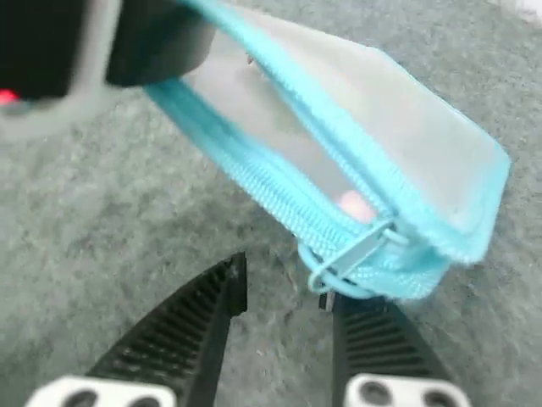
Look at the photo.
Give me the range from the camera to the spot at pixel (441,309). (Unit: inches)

8.1 inches

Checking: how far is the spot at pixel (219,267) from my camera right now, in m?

0.121 metres

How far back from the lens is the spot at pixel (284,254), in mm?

211 millimetres

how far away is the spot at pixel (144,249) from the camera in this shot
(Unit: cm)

20.6 centimetres

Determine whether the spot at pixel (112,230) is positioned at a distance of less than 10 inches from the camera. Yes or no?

Yes

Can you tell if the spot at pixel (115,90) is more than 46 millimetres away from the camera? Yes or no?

Yes

